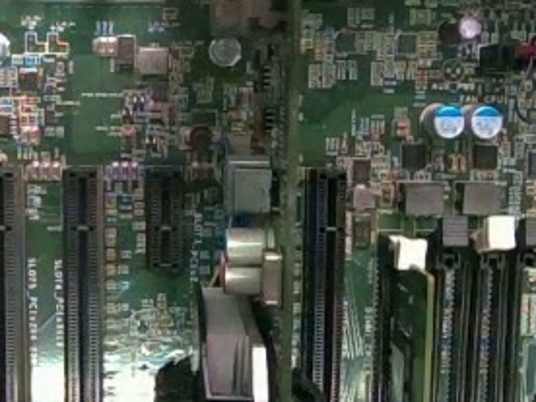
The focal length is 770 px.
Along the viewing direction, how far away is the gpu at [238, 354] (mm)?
136 millimeters
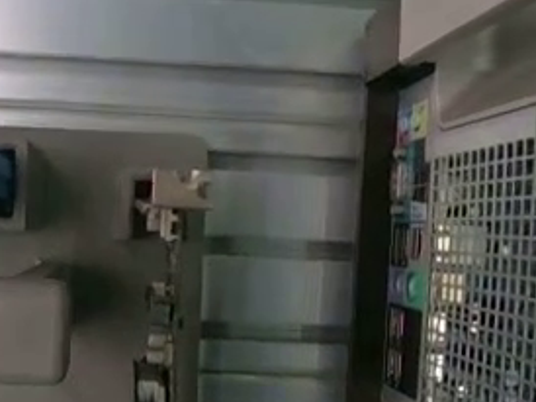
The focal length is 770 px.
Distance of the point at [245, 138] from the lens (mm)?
370 millimeters
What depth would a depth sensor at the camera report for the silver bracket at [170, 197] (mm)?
234 millimeters
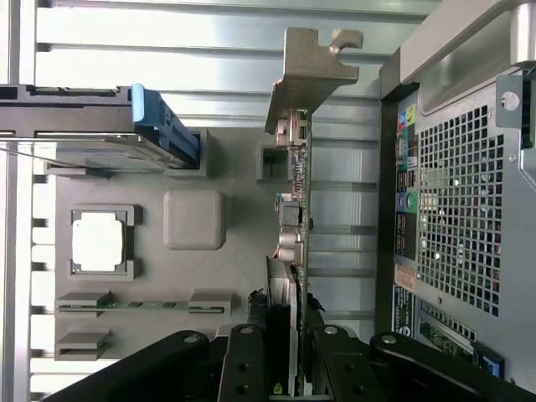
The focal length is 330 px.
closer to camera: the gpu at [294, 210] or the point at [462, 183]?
the gpu at [294, 210]
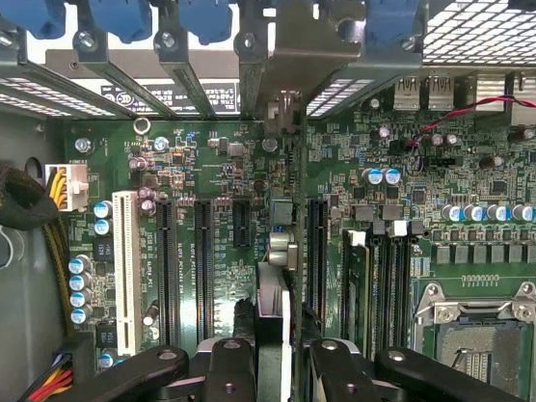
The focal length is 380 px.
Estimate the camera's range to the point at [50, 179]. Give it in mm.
174 millimeters
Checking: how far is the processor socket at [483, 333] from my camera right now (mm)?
221 millimeters
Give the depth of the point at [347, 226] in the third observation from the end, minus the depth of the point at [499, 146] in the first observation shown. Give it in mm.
173 millimeters
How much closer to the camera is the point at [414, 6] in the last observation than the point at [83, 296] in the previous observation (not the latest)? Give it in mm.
198 millimeters
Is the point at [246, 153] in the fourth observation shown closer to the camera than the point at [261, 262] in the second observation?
yes
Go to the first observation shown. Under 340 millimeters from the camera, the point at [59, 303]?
yes
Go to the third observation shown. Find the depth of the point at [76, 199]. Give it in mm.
293 millimeters
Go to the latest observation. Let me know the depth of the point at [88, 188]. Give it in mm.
202 millimeters
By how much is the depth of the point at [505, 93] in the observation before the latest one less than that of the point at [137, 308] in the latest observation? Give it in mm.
50 millimeters
